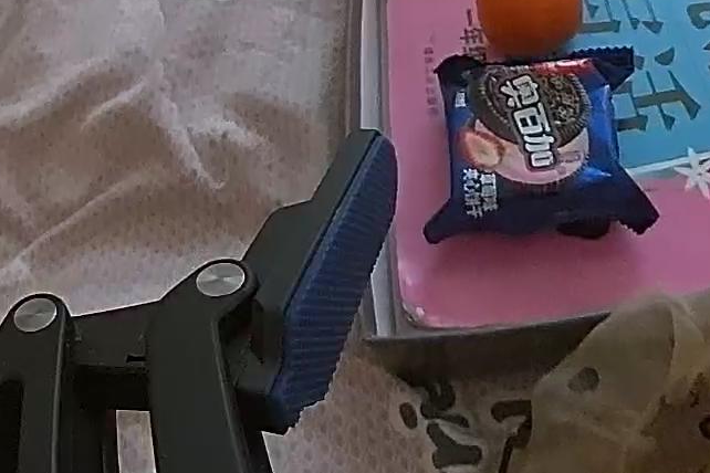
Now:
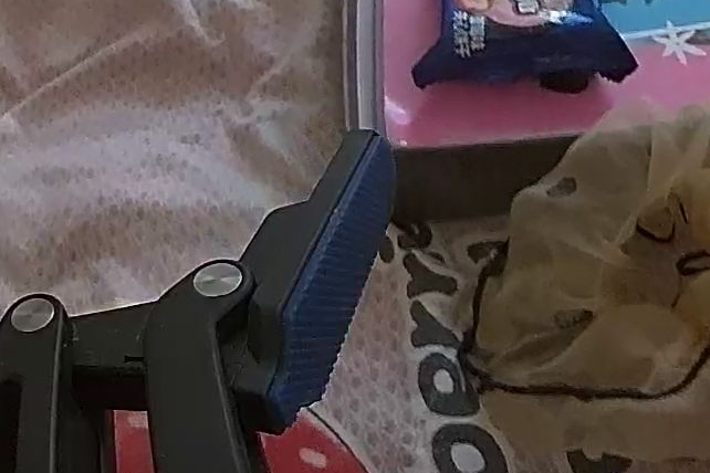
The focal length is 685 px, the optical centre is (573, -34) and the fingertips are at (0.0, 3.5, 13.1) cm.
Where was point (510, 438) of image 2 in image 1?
out of view
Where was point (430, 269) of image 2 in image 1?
[455, 439]
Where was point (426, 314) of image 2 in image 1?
out of view
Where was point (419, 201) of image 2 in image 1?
[441, 360]
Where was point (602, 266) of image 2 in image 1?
[626, 451]
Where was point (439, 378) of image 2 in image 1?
out of view
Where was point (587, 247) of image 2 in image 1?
[611, 435]
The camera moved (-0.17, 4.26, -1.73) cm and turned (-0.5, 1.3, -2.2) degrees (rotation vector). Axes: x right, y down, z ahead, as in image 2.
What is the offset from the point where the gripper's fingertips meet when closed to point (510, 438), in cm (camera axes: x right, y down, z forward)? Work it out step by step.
Same point in image 1: out of view, so can't triangulate
Depth by eye ≈ 13.0 cm
Right of the camera ≈ -1.5 cm
Down from the camera ≈ 10.9 cm
From the fingertips = (right, down, depth) − fingertips = (-1.5, 10.9, 13.0) − (0.0, 3.5, 13.1) = (-1.5, 7.4, -0.1) cm
Would closing now pinch that exact spot? no
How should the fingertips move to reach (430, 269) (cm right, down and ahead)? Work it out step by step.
Same point in image 1: (455, 439)
Lens distortion: too large to triangulate
Depth by eye ≈ 16.5 cm
Right of the camera ≈ -3.8 cm
Down from the camera ≈ 8.0 cm
From the fingertips = (right, down, depth) − fingertips = (-3.8, 8.0, 16.5) − (0.0, 3.5, 13.1) = (-3.8, 4.5, 3.4) cm
Would closing now pinch that exact spot? no
